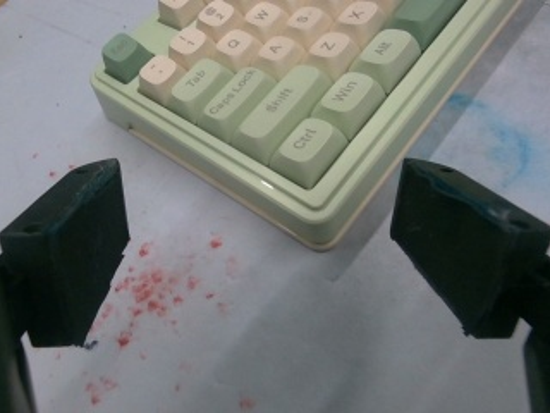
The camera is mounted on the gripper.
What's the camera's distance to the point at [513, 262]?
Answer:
7.5 centimeters.
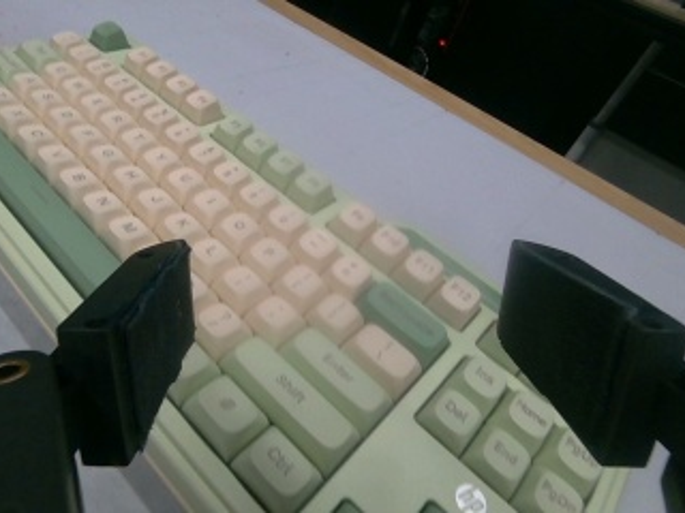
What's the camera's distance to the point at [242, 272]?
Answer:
18.0 centimeters.
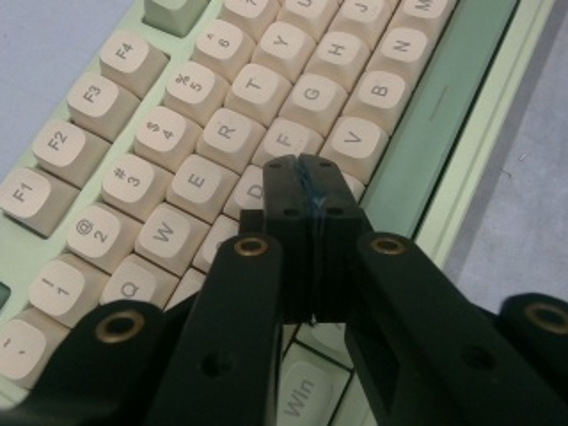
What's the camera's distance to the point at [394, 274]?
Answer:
7.0 centimeters.
